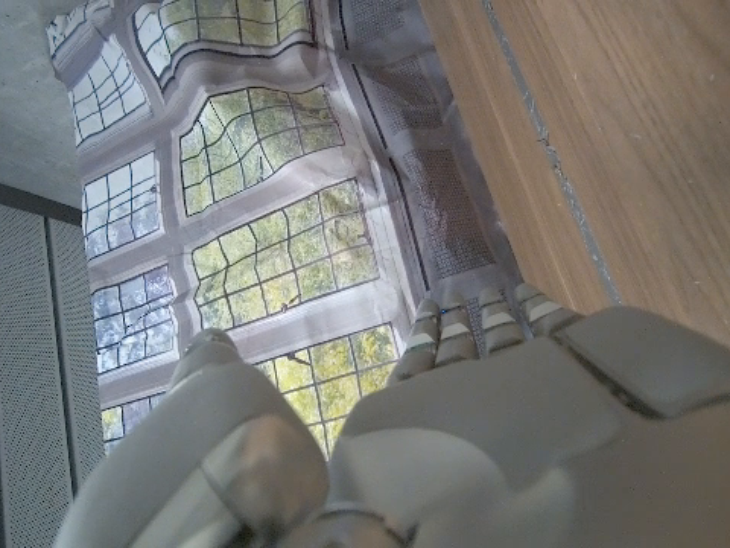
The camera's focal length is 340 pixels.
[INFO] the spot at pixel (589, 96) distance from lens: 0.214 meters.
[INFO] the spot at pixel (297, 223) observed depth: 0.587 meters.
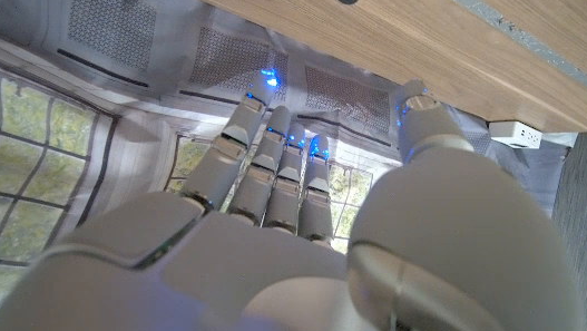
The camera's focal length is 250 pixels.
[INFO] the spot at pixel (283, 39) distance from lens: 0.494 meters.
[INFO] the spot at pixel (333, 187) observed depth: 0.479 meters.
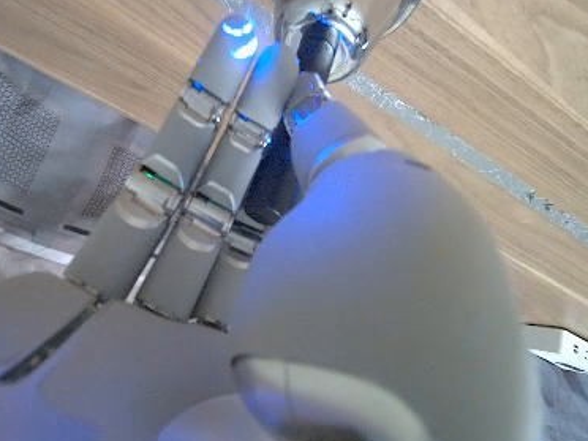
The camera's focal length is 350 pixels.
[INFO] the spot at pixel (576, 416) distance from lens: 0.784 meters.
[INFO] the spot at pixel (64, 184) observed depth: 0.396 meters.
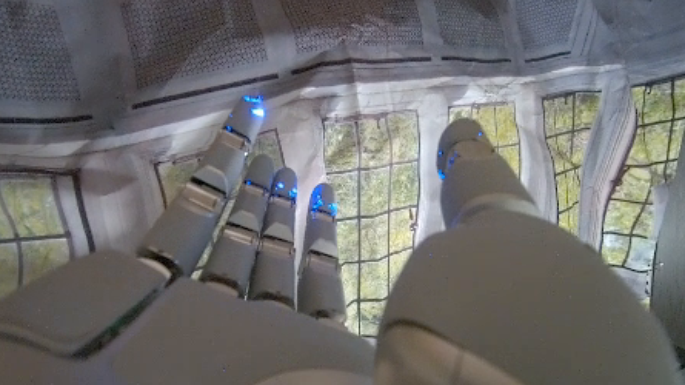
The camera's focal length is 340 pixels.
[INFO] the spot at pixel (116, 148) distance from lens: 0.404 meters.
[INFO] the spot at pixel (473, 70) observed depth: 0.600 meters.
